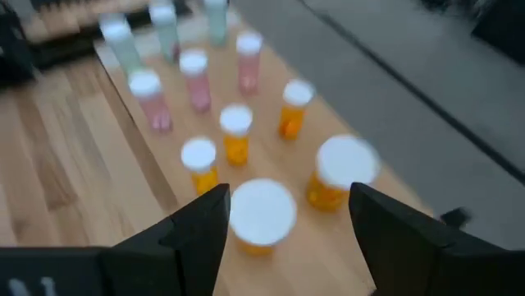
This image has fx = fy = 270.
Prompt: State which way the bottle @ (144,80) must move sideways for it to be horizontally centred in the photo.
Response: right

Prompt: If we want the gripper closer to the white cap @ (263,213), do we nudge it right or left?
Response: left

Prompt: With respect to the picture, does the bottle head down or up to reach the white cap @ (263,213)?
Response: down

